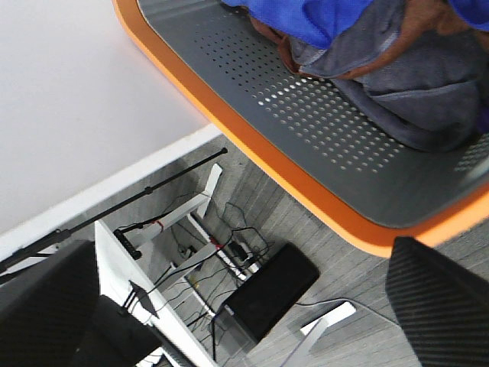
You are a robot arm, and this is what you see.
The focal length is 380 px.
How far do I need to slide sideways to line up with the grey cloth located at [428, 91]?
Right 16.1 cm.
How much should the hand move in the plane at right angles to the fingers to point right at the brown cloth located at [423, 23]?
Right 15.5 cm and up 7.2 cm.
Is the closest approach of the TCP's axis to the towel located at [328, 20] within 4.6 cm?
No.
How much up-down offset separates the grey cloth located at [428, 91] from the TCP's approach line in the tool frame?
Up 1.8 cm.
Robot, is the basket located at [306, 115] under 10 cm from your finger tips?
No.
